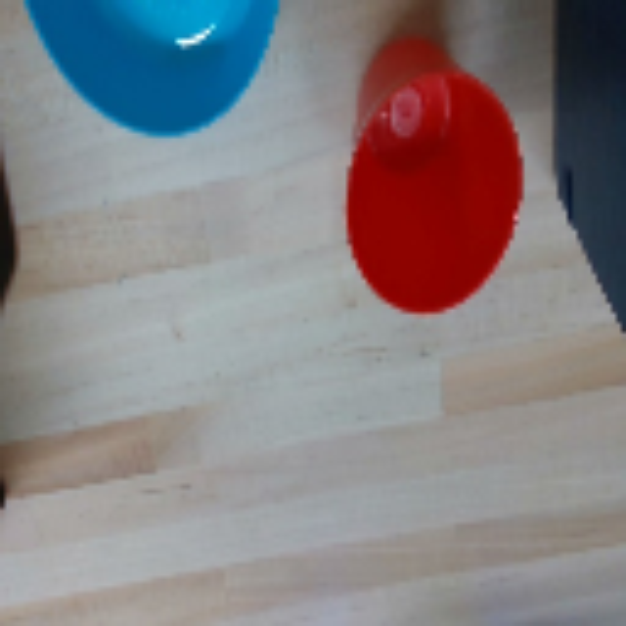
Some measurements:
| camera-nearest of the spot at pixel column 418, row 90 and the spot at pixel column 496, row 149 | spot at pixel column 496, row 149 |
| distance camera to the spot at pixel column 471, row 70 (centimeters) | 32.1 |
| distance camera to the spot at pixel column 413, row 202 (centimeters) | 31.8 |
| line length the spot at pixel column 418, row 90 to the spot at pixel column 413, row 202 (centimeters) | 5.0 |
